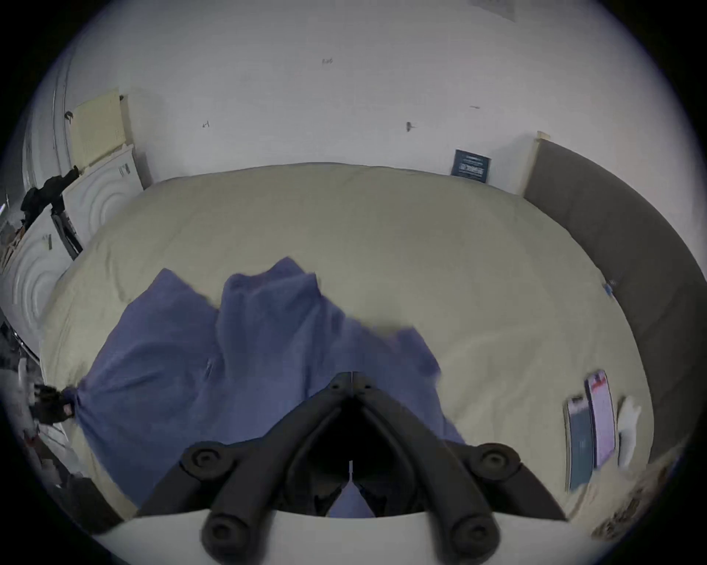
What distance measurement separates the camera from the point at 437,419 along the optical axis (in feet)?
0.55

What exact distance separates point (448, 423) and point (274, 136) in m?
1.06

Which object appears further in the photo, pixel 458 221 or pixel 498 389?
pixel 458 221

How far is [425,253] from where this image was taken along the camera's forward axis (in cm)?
34.3

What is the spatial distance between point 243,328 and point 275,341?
0.04 meters

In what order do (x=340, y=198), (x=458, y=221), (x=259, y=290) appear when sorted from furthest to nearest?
(x=340, y=198) → (x=458, y=221) → (x=259, y=290)

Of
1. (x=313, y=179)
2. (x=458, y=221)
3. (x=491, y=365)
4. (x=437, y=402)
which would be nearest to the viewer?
(x=437, y=402)

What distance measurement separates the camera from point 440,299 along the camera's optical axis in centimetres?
27.3

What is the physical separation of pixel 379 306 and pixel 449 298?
0.10 meters

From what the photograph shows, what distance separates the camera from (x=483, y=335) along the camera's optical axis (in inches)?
9.18

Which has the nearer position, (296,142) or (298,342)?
(298,342)

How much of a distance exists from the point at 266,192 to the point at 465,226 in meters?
0.53

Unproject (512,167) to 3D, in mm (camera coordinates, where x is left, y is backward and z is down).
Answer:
(-730, -686, -531)

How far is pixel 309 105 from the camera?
2.078 feet

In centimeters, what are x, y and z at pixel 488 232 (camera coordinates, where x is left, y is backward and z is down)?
(-30.8, -40.8, -11.6)

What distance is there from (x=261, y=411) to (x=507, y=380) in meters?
0.28

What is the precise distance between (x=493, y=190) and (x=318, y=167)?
27.70 inches

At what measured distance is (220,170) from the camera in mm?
835

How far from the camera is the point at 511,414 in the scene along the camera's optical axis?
162 millimetres

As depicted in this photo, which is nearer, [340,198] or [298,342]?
[298,342]

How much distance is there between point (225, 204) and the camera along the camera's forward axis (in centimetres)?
48.3

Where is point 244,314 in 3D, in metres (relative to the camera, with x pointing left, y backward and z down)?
(0.132, -0.229, 0.038)

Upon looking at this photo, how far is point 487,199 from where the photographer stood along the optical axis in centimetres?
57.0
